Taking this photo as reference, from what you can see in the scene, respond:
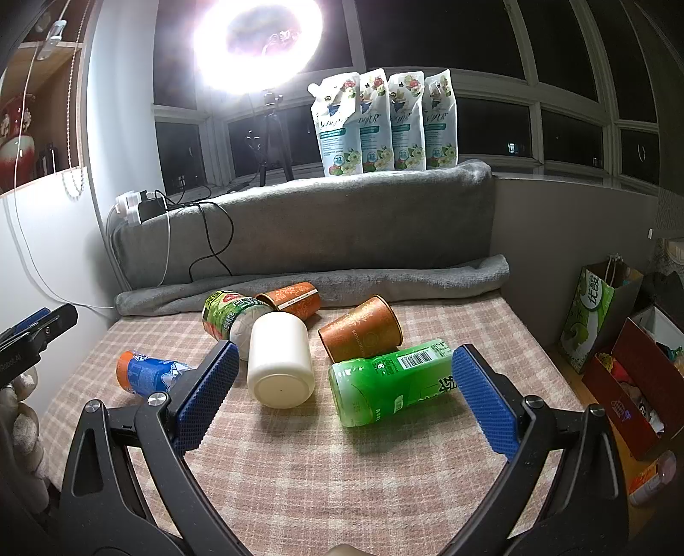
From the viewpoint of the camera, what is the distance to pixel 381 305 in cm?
29.6

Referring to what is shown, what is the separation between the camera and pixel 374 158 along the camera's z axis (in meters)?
0.486

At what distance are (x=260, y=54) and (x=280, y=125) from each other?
0.175 m

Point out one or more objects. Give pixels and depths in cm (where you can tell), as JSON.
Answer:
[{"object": "brown paper cup", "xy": [361, 329], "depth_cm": 28.4}, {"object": "green bottle", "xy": [393, 383], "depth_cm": 20.8}, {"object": "grey rolled blanket", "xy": [406, 278], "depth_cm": 39.1}, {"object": "bright ring light", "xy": [257, 43]}, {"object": "white cup", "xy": [280, 366], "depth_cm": 22.9}, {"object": "green can", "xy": [227, 319], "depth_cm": 29.1}]

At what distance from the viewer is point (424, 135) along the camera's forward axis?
1.465 ft

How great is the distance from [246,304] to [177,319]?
0.247 meters

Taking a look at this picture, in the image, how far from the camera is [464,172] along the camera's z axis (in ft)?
1.241

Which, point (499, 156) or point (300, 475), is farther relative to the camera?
point (499, 156)

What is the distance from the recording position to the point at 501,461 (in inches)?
5.97

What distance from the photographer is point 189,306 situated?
444 mm

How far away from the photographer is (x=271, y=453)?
0.199m

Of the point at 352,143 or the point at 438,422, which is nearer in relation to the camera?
the point at 438,422

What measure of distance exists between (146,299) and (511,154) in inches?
59.23

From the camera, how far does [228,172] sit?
1097 millimetres

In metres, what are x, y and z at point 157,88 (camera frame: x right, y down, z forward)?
(-0.677, -0.659, 0.598)

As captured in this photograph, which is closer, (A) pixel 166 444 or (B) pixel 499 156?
(A) pixel 166 444

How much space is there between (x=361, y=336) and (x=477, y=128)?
46.25 inches

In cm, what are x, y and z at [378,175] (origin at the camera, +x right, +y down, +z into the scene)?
(5.4, -14.9, 39.6)
